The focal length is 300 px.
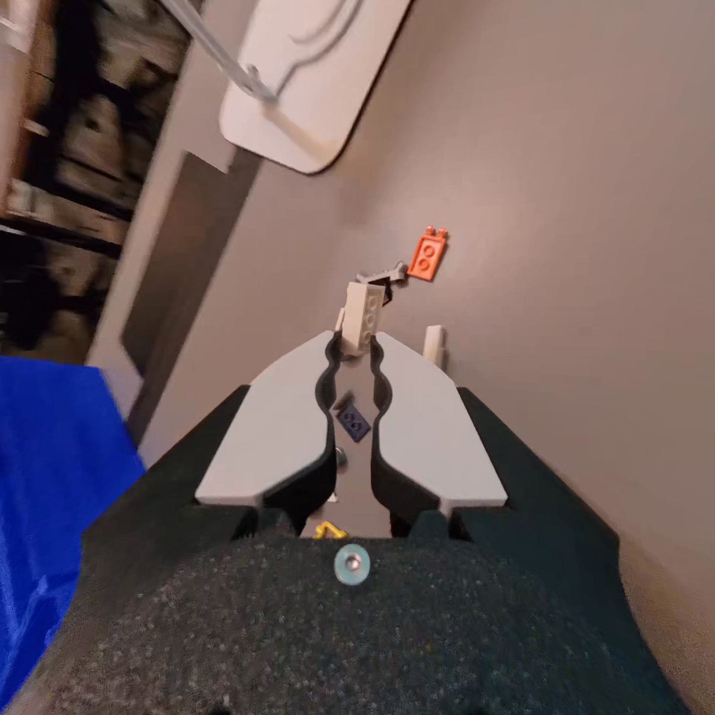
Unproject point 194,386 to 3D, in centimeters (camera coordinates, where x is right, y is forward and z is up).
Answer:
(-16.6, 30.6, -2.9)

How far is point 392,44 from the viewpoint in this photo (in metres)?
0.203

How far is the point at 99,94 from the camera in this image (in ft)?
4.870

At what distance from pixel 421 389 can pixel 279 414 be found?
0.043 metres

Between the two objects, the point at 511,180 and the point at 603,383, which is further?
the point at 511,180

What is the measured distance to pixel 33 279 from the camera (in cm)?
144.2

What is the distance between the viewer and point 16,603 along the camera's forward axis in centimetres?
33.6

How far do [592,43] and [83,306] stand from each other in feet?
7.833

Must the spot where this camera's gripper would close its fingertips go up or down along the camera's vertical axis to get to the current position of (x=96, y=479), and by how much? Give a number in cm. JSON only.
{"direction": "down", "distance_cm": 13.2}

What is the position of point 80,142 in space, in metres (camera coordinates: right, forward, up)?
(-1.739, 1.886, 1.352)

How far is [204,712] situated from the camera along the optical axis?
0.116ft

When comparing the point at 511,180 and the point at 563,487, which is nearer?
the point at 563,487

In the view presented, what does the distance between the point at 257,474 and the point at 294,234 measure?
0.219m

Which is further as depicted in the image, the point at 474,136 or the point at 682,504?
the point at 474,136

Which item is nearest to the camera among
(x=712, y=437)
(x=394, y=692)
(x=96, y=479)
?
(x=394, y=692)

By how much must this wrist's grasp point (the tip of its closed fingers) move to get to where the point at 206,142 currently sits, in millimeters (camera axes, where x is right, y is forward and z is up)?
(-155, 168, 214)

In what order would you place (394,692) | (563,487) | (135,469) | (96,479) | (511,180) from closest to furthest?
(394,692), (563,487), (511,180), (96,479), (135,469)

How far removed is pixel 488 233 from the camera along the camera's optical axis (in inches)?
6.56

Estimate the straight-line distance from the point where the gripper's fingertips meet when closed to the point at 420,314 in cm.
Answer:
6.0

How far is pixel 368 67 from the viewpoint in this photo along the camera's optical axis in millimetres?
207

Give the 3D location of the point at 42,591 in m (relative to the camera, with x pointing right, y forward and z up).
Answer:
(-0.232, 0.221, -0.172)

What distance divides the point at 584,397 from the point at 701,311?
2.11 inches

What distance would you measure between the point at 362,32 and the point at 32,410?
1.516ft

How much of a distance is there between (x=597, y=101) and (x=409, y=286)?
0.402 ft

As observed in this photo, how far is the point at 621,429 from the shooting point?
0.438 ft

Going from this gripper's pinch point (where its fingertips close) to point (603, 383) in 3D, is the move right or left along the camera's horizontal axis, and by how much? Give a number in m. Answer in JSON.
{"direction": "right", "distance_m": 0.114}

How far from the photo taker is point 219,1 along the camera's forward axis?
309 millimetres
